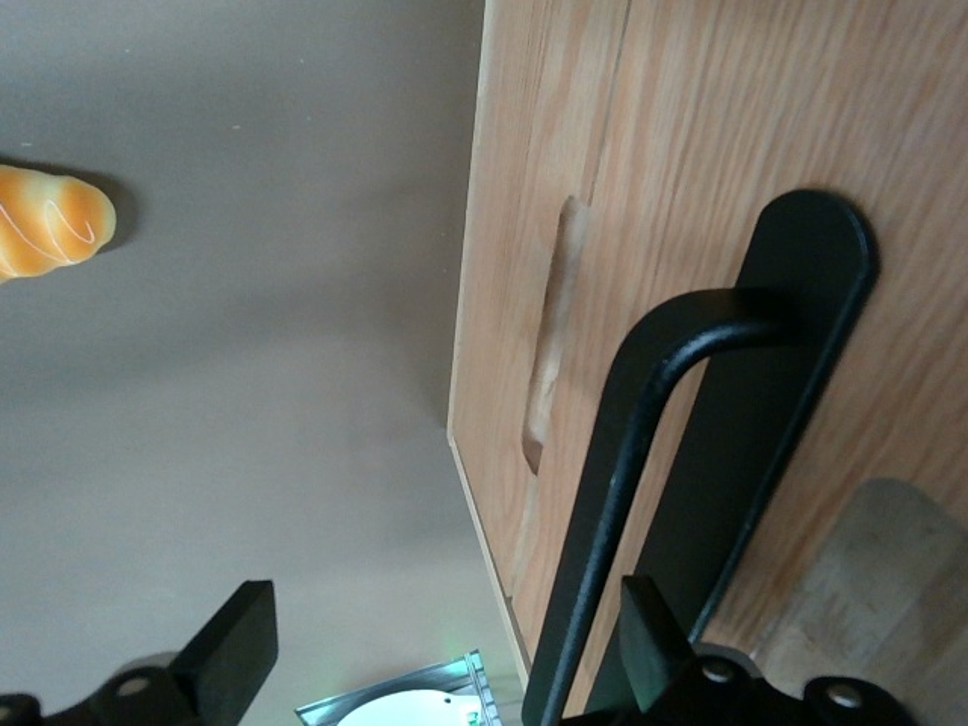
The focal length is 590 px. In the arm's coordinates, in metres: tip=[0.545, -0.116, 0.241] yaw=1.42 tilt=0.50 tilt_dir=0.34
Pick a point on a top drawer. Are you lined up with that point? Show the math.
Top drawer: at (891, 167)
Where the gripper would land: (368, 243)
Offset right in the picture ≈ 0.075 m
Offset up in the picture ≈ 0.108 m
Picture right, in the arm's axes = (cos(yaw), sin(yaw)) = (cos(1.42), sin(1.42)) = (0.150, 0.989)
Picture up, in the arm's axes = (-sin(yaw), cos(yaw)) = (-0.989, 0.150)
Move = offset right · picture right + offset up · picture up = 0.075 · (0.150, 0.989) + 0.108 · (-0.989, 0.150) = (-0.096, 0.090) m
Goal = tip + move = (0.545, -0.116) + (-0.096, 0.090) = (0.449, -0.026) m
Length of the move = √((-0.096)² + 0.090²) = 0.132 m
Lined up (within 0.02 m)? 0.132 ≥ 0.02, so no
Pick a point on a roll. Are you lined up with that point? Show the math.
Roll: at (50, 224)
Where the gripper would land: (368, 243)
Offset right in the picture ≈ -0.149 m
Offset up in the picture ≈ 0.036 m
Picture right, in the arm's axes = (cos(yaw), sin(yaw)) = (cos(1.42), sin(1.42)) = (0.150, 0.989)
Picture up, in the arm's axes = (-sin(yaw), cos(yaw)) = (-0.989, 0.150)
Move = offset right · picture right + offset up · picture up = -0.149 · (0.150, 0.989) + 0.036 · (-0.989, 0.150) = (-0.058, -0.142) m
Goal = tip + move = (0.545, -0.116) + (-0.058, -0.142) = (0.487, -0.258) m
Length of the move = √((-0.058)² + (-0.142)²) = 0.153 m
Lined up (within 0.02 m)? 0.153 ≥ 0.02, so no
